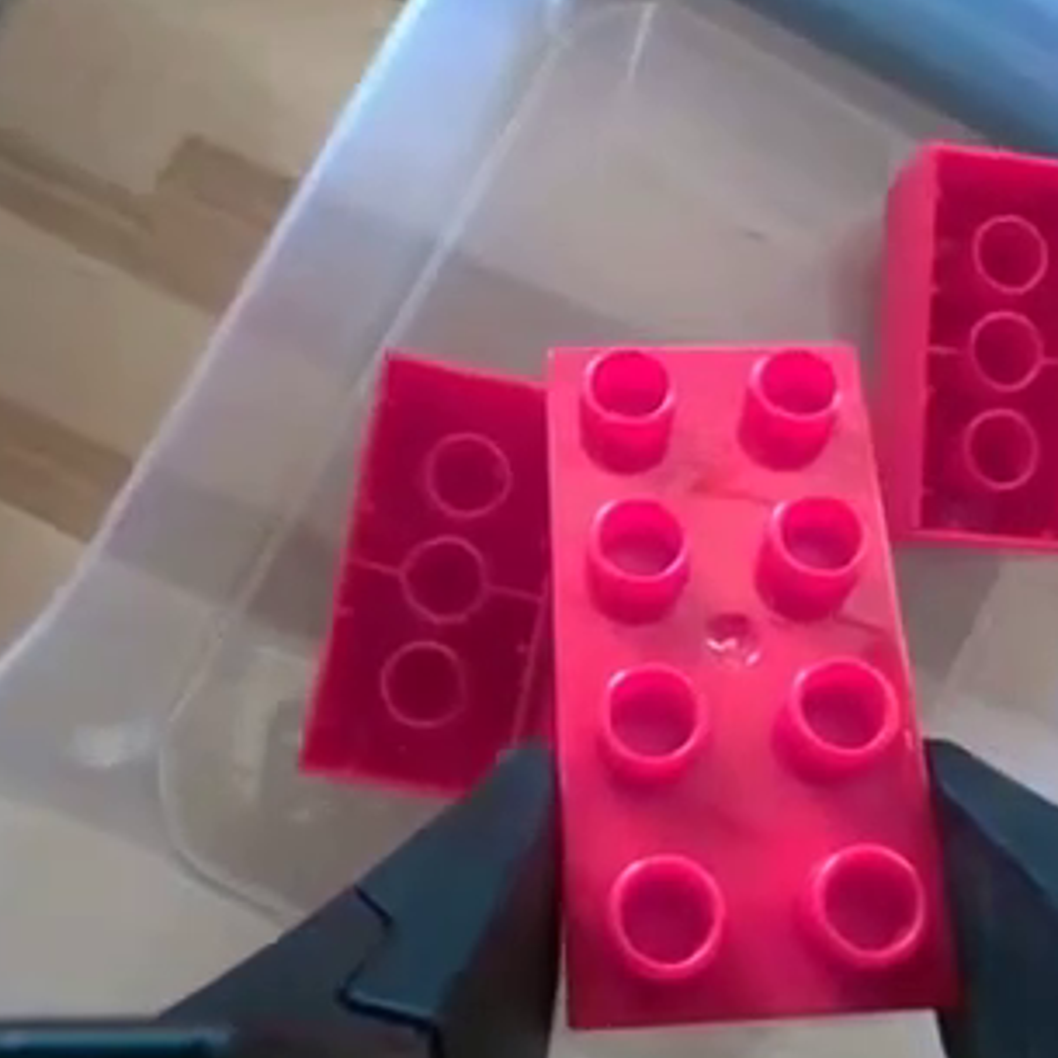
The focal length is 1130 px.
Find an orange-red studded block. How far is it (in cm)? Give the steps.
Pixel: (754, 868)
Edges: (556, 691), (906, 673)
Size in pixels = √((906 - 556)² + (691 - 673)²) = 350 px
Physical size ≈ 3.0 cm
Distance from the camera = focal length × physical size / size in pixels = 1130 × 3.0 / 350 = 9.7 cm
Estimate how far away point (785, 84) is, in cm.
20.5
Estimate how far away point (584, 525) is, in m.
0.105
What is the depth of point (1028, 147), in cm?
20.8
